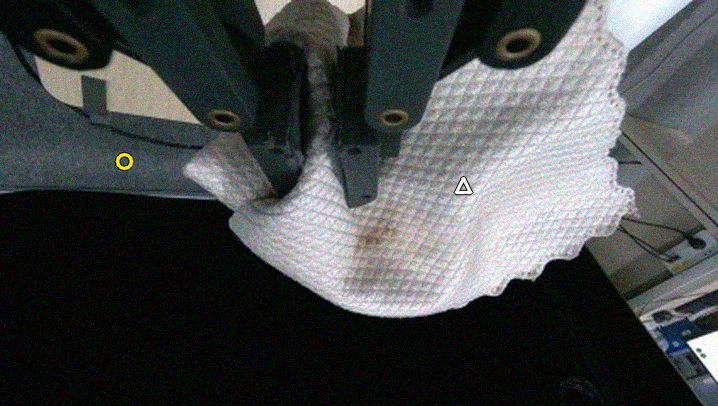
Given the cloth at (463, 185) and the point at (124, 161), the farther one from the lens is the point at (124, 161).
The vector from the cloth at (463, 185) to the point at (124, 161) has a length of one hundred forty centimetres.
